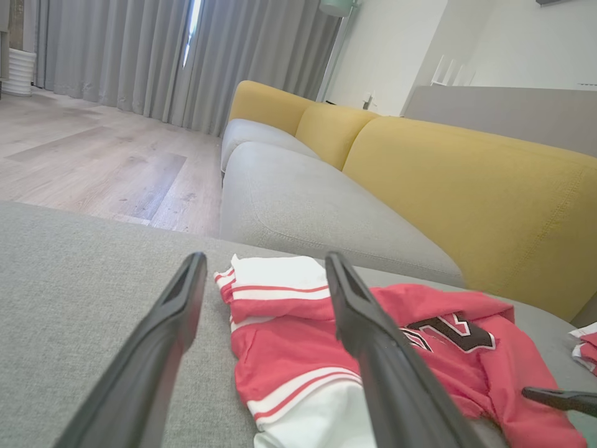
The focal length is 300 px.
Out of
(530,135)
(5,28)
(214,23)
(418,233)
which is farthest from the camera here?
(214,23)

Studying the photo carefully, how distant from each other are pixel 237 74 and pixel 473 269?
326.8cm

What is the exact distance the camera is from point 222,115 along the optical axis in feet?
11.298

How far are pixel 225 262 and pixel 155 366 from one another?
29.4 cm

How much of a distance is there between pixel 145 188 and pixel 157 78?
92.17 inches

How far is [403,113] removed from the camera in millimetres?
1906

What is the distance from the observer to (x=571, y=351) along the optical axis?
44.7cm

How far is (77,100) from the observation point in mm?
2846

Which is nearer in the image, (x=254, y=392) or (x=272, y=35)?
(x=254, y=392)

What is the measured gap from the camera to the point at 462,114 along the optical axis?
4.773ft

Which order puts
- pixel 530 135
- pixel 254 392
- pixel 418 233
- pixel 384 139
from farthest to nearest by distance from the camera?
pixel 384 139 > pixel 530 135 > pixel 418 233 > pixel 254 392

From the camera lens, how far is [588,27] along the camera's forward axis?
1326 mm

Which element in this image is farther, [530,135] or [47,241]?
[530,135]

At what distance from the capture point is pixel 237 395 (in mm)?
192

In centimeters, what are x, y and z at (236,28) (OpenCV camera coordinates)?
(-64.3, -204.0, 316.3)

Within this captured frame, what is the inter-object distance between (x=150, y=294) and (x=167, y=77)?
11.732ft

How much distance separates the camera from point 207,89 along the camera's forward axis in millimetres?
3313

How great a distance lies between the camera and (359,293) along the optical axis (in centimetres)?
9.0

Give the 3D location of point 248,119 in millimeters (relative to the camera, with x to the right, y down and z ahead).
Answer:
(-449, -940, 2734)

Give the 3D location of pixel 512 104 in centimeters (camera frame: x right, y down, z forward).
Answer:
(80.8, -45.2, 123.3)

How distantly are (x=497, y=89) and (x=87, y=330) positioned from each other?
159.3 cm

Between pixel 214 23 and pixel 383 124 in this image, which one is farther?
pixel 214 23

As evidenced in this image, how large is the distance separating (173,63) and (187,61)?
145 mm
